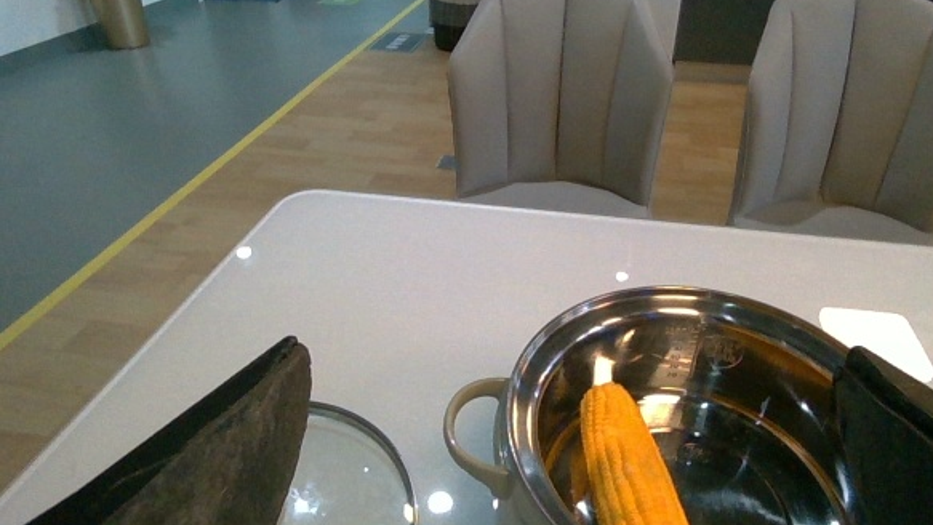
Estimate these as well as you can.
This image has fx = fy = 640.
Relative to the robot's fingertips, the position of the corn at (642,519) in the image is lower.
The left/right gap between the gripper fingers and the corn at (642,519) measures 64 mm to the right.
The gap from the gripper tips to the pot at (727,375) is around 382 mm.
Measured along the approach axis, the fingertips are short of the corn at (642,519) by 148 mm.
